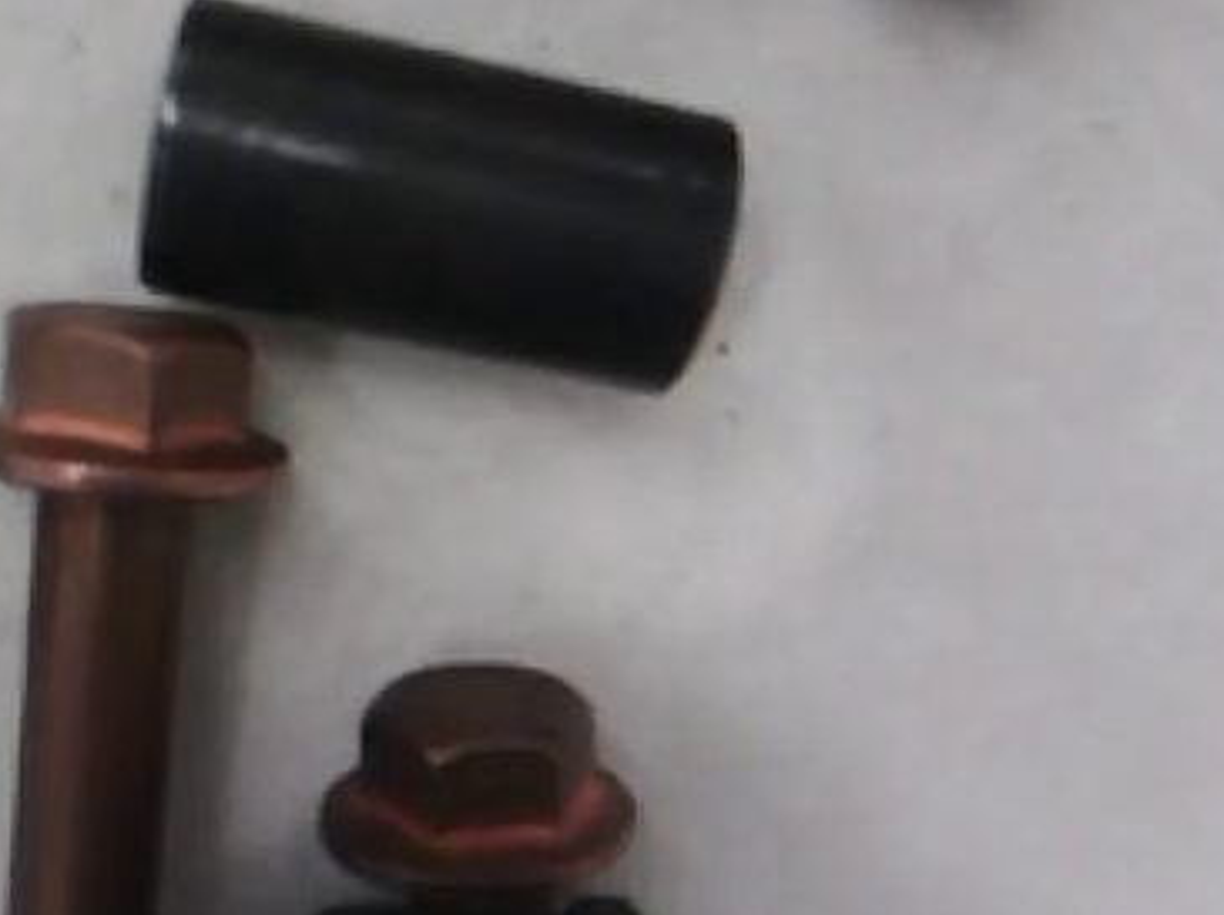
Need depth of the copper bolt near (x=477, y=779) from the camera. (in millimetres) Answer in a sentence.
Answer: By my estimate, the copper bolt near (x=477, y=779) is 98 mm from the camera.
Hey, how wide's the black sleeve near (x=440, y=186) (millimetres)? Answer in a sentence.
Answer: The physical width of the black sleeve near (x=440, y=186) comes out to 16 mm.
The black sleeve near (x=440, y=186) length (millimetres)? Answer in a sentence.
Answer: The estimated length of the black sleeve near (x=440, y=186) is 33 mm.
